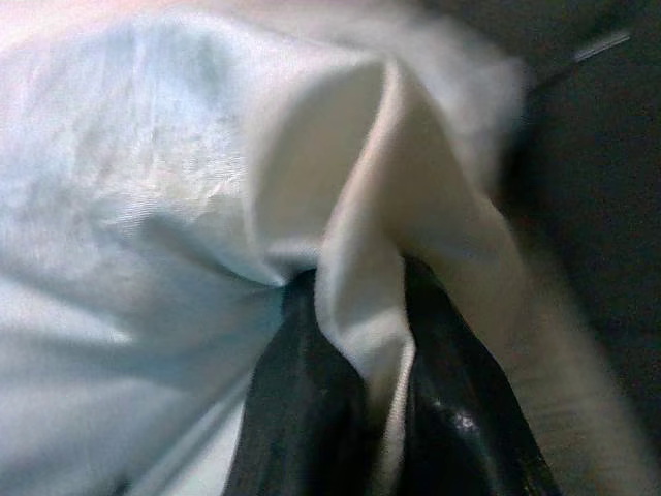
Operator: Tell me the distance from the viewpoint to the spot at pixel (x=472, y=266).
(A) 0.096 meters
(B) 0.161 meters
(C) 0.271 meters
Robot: A
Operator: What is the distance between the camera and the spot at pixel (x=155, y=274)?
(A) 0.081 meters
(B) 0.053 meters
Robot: A
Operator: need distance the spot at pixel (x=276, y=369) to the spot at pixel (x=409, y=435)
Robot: 0.021 meters
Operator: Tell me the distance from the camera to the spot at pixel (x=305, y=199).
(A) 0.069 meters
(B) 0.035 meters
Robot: A
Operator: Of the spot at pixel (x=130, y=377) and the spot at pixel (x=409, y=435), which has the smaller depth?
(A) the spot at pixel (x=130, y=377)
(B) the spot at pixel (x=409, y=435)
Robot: B
